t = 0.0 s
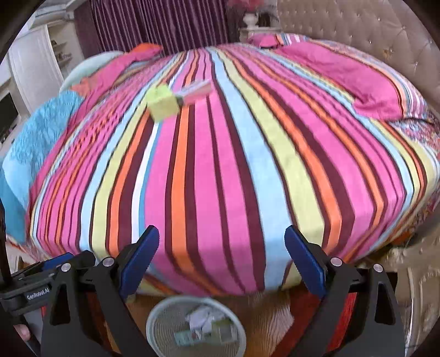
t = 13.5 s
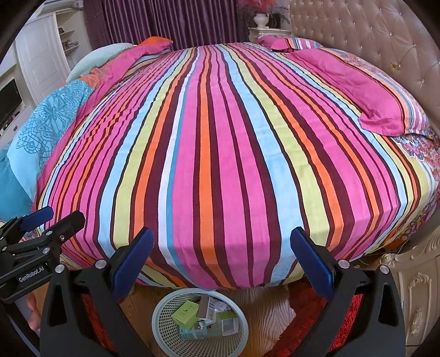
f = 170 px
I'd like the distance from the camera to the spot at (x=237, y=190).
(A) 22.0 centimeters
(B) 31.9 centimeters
A
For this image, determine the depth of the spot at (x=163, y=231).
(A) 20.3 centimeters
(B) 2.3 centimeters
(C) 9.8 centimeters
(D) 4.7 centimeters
A
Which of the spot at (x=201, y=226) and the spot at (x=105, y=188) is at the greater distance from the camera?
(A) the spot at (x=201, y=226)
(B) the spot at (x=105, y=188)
B
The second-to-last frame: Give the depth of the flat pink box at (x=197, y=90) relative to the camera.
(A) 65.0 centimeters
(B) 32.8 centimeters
B
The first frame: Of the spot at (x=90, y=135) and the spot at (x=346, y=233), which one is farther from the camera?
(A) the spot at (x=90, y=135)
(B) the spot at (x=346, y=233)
A
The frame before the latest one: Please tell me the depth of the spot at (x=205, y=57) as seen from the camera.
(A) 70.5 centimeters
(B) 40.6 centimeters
A
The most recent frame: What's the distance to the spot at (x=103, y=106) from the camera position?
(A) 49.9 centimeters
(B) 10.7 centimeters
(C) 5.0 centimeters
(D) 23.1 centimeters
A
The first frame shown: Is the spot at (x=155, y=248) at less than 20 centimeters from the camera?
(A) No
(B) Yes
B
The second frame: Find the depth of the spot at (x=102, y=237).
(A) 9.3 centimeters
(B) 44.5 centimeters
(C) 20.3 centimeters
C
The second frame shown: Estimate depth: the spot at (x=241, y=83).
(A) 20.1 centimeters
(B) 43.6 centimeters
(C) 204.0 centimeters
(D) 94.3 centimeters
B
